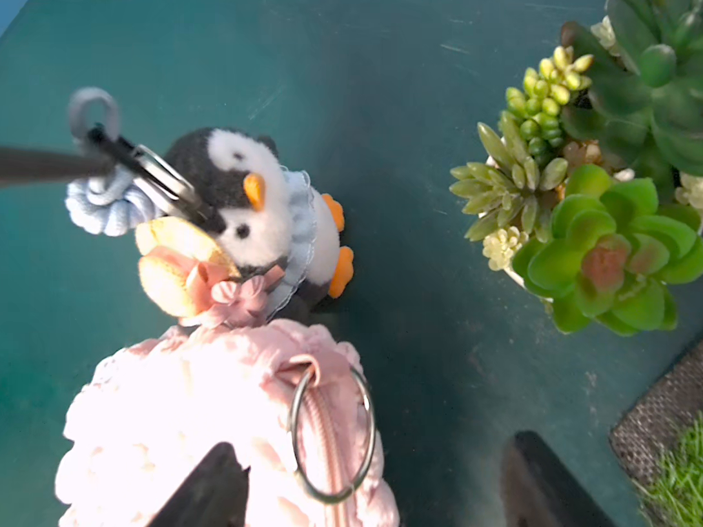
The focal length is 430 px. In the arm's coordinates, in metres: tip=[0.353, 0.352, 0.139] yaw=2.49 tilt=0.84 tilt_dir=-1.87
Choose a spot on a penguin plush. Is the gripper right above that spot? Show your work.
Penguin plush: pixel (257, 207)
Spot straight below the gripper: (456, 421)
Error right in the picture ≈ -0.055 m
Error up in the picture ≈ 0.076 m
Picture right, in the arm's axes = (cos(yaw), sin(yaw)) = (cos(2.49), sin(2.49)) = (-0.795, 0.606)
Picture up, in the arm's axes = (-sin(yaw), cos(yaw)) = (-0.606, -0.795)
Move = error right * picture right + error up * picture up = -0.055 * (-0.795, 0.606) + 0.076 * (-0.606, -0.795) = (-0.002, -0.094) m
Goal = tip + move = (0.353, 0.352) + (-0.002, -0.094) = (0.351, 0.258) m
Distance to move = sqrt((-0.002)^2 + (-0.094)^2) = 0.094 m
Lined up (within 0.02 m)? 0.094 >= 0.02, so no
